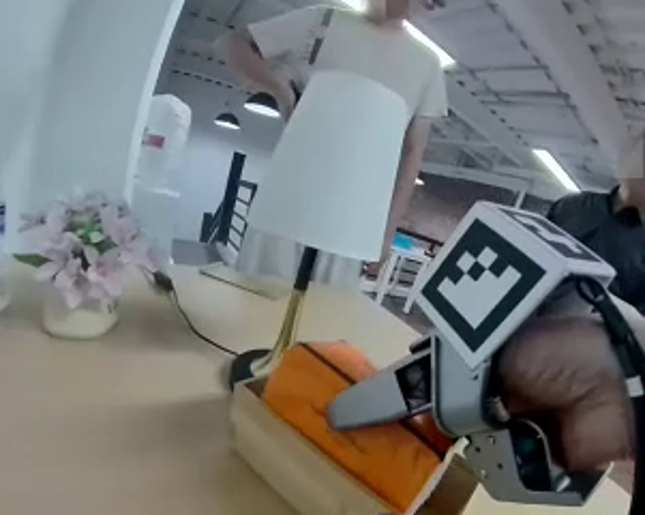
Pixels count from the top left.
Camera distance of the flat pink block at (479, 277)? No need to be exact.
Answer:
I don't see a flat pink block.
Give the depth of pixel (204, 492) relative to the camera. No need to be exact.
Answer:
0.22 metres.
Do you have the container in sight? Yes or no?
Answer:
Yes.
